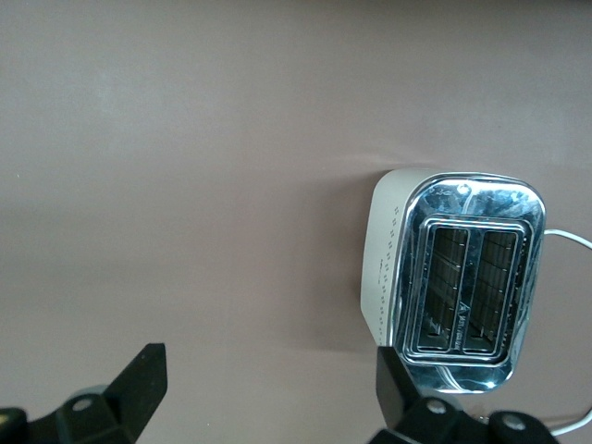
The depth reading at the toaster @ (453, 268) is 39.3 centimeters.
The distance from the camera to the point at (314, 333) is 57.6 centimeters.
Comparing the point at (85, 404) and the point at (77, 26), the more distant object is the point at (77, 26).
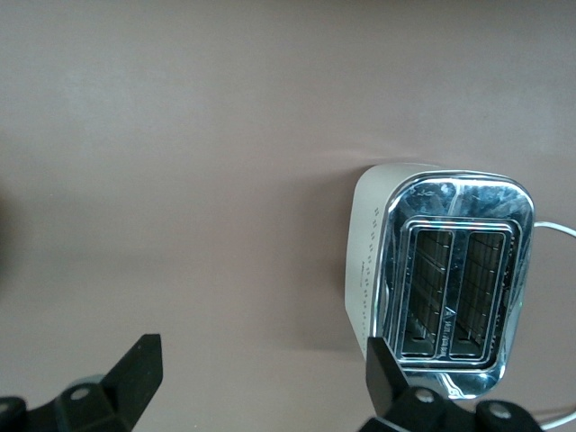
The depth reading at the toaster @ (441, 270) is 35.7 centimeters.
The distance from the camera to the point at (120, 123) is 48.1 centimeters.
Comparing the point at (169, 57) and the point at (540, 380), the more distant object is the point at (540, 380).
